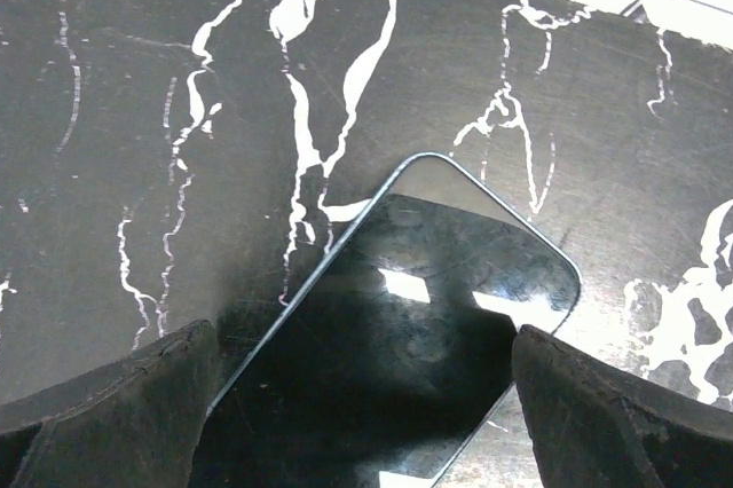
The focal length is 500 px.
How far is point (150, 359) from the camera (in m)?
0.109
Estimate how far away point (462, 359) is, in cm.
15.8
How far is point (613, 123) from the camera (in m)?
0.157
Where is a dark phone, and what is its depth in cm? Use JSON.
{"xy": [433, 290], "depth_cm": 15.7}
